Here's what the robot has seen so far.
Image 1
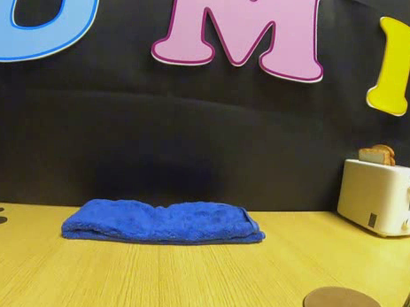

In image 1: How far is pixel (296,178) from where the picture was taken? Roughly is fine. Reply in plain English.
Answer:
Relative to the camera, pixel (296,178) sits at a depth of 68 cm.
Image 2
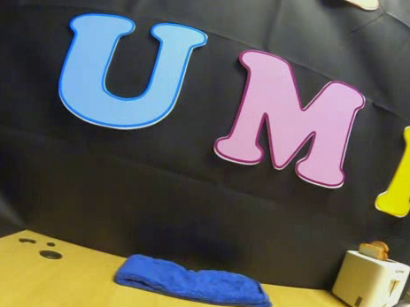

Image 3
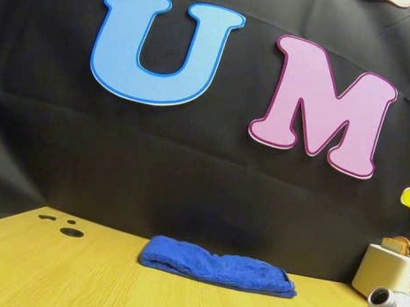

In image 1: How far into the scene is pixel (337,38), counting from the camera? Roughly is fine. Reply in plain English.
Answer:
Seen from the camera, pixel (337,38) lies at a depth of 61 cm.
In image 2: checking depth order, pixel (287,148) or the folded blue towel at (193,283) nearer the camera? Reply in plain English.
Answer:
Of pixel (287,148) and the folded blue towel at (193,283), the camera is closer to the folded blue towel at (193,283).
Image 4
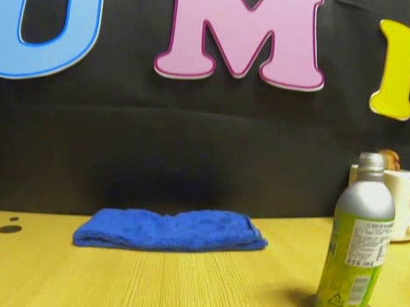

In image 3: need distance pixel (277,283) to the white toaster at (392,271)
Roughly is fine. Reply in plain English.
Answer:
As the crow flies, pixel (277,283) to the white toaster at (392,271) is 36 cm.
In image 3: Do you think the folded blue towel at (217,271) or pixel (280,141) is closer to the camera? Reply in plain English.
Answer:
The nearer to the camera, of the folded blue towel at (217,271) and pixel (280,141), is the folded blue towel at (217,271).
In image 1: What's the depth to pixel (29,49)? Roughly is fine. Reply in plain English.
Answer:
By my estimate, pixel (29,49) is 47 cm from the camera.
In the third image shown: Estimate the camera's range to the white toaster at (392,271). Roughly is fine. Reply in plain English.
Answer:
The picture puts the white toaster at (392,271) at a depth of 59 cm.
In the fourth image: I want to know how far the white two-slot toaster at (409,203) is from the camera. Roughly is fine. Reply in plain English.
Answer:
The distance from the camera to the white two-slot toaster at (409,203) is 50 cm.
